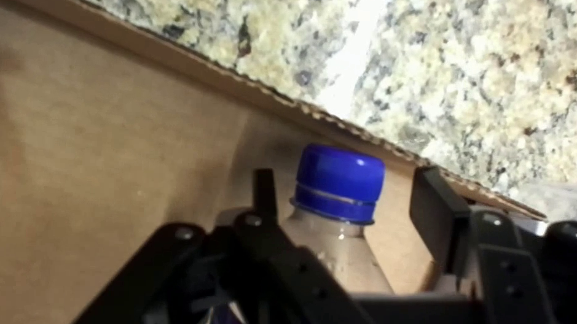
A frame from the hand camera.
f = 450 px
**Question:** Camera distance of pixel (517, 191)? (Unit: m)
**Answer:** That's 0.233 metres.

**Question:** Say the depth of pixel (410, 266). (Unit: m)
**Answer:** About 0.218 metres.

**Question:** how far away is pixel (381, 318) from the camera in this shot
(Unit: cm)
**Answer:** It's about 9.2 centimetres away.

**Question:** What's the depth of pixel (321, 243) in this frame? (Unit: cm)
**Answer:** 16.2 centimetres, roughly.

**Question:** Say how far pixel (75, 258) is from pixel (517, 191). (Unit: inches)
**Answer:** Just about 8.2 inches.

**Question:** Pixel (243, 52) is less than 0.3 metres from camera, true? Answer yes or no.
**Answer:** Yes.

